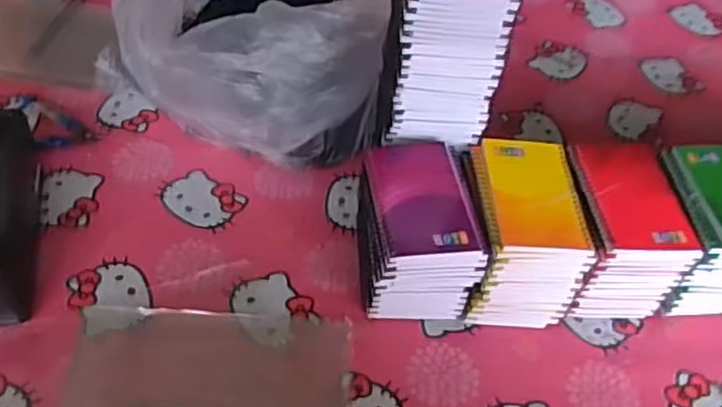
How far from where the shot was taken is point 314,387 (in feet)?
2.027

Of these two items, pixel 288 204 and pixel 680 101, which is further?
pixel 680 101

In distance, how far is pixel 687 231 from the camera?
0.635 meters

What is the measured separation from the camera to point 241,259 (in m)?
0.697

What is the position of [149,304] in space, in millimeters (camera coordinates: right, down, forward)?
(-206, 98, 655)

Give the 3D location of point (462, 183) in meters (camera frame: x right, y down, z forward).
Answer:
(0.094, -0.019, 0.650)

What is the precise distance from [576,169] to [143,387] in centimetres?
45.3

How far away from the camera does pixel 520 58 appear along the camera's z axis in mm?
990

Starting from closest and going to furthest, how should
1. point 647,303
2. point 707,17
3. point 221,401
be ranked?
point 221,401
point 647,303
point 707,17

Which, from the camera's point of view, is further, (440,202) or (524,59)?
(524,59)

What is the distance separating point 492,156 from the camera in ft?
2.215

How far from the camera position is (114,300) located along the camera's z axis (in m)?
0.651

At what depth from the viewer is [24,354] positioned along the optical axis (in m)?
0.602

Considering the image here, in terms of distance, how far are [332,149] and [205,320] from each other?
24.9 centimetres

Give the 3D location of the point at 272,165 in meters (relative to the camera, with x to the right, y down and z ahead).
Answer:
(-0.103, -0.044, 0.790)

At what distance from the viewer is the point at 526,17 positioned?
106.7cm

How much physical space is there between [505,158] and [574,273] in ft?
0.412

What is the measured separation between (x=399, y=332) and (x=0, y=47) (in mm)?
790

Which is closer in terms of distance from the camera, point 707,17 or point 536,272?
point 536,272

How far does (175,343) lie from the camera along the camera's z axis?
0.628m

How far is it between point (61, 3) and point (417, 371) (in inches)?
30.04

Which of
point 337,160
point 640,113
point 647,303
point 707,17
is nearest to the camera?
point 647,303

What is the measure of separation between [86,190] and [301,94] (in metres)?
0.262
